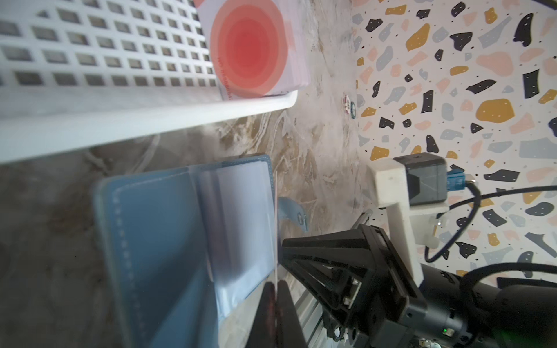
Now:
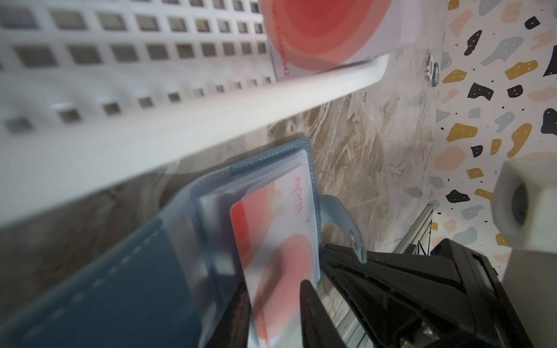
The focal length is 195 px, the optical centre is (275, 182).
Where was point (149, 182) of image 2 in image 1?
[131, 166]
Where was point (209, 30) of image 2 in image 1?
[175, 70]
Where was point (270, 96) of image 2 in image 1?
[216, 107]
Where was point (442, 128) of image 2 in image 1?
[366, 150]
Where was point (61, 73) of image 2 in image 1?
[78, 90]
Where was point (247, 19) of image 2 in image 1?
[201, 64]
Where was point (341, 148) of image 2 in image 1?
[279, 157]
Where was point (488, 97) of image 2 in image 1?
[392, 127]
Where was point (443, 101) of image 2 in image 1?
[363, 130]
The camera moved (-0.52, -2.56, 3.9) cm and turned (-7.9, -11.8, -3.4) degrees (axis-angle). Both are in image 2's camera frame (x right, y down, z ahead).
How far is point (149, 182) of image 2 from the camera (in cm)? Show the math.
Match in image 1: (131, 166)
Lens distortion: small
Corrected for the turn = (131, 166) rotated by (7.9, 11.8, 3.4) degrees = (185, 135)
Parallax in y = 135 - 182 = -47 px
Pixels from centre = 135 - 182 = -47 px
Depth = (focal length * move down - pixels from centre * move ahead) / parallax = (195 * (-2.56) - (-47) * 3.9) / (-47) = (-499.2 - (-183.3)) / (-47) = -315.9 / (-47) = 6.7 cm
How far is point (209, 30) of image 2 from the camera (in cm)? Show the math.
Match in image 1: (175, 70)
Lens distortion: small, but non-square pixels can throw off triangulation
Depth: about 7.8 cm
